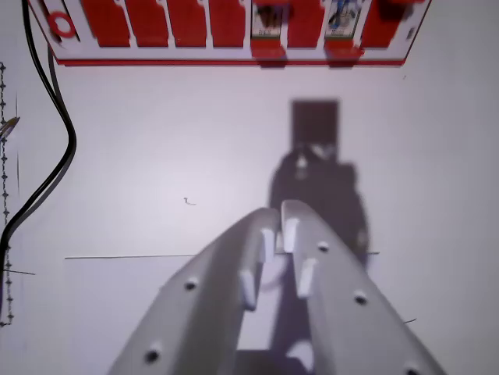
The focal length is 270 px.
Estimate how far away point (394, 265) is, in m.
0.265
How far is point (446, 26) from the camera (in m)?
0.255
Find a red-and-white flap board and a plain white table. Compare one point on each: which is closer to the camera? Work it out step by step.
Red-and-white flap board: at (226, 31), depth ≈ 22.3 cm
Plain white table: at (156, 156), depth ≈ 25.0 cm
Depths: 22.3 < 25.0
Answer: red-and-white flap board
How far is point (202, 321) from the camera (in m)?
0.054
